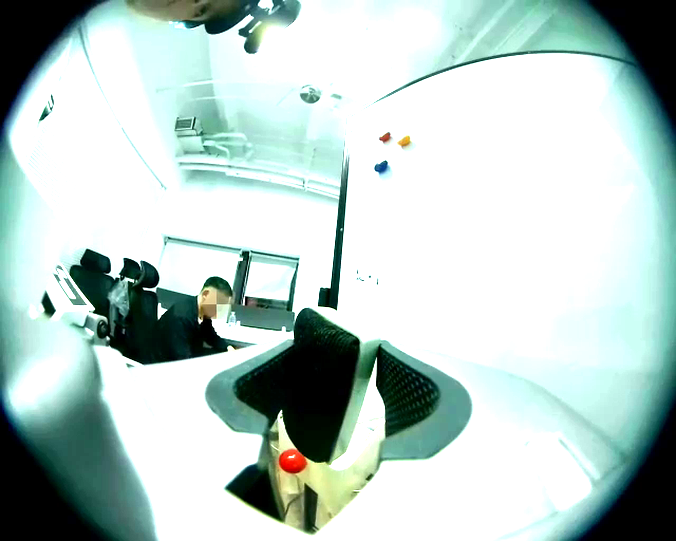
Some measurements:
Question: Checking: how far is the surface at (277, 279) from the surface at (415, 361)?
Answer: The distance is about 2.29 m.

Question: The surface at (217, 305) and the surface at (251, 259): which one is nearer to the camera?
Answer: The surface at (217, 305) is closer to the camera.

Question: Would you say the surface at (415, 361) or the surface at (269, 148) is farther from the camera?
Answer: The surface at (269, 148), by depth.

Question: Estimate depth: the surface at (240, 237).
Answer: It's about 1.93 m away.

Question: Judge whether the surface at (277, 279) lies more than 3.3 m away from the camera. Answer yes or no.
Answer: no

